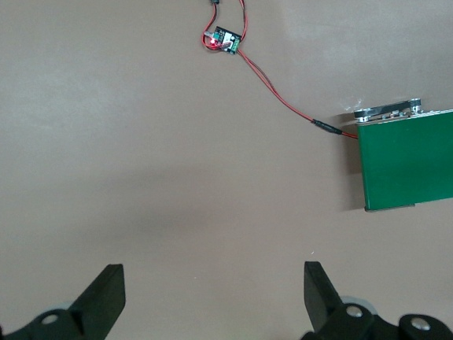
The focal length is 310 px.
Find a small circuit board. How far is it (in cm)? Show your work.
Location: (228, 38)
Edge pixels: (213, 35), (237, 45)
Size in the image = sqrt((237 - 213)^2 + (45 - 35)^2) = 26 px
True size ≈ 4.6 cm
Distance from the camera = focal length * true size / size in the image = 310 * 4.6 / 26 = 54.8 cm
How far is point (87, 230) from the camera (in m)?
0.63
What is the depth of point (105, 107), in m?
0.58
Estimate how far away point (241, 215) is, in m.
0.61
